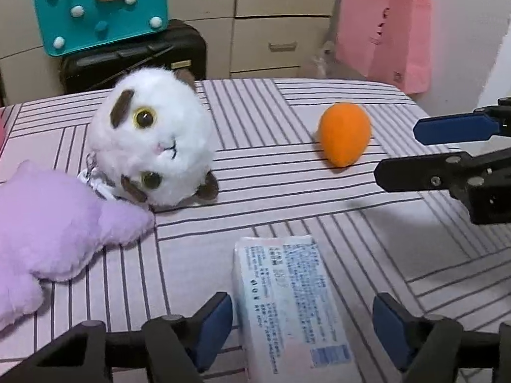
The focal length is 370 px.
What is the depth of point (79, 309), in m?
0.150
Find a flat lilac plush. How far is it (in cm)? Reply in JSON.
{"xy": [32, 246], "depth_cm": 13.6}
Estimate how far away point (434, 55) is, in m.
0.763
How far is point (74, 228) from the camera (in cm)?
15.1
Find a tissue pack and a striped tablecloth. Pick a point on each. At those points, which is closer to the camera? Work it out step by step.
Tissue pack: at (292, 312), depth ≈ 14.9 cm
Striped tablecloth: at (393, 255), depth ≈ 21.1 cm
Depths: 14.9 < 21.1
Closer to the camera: tissue pack
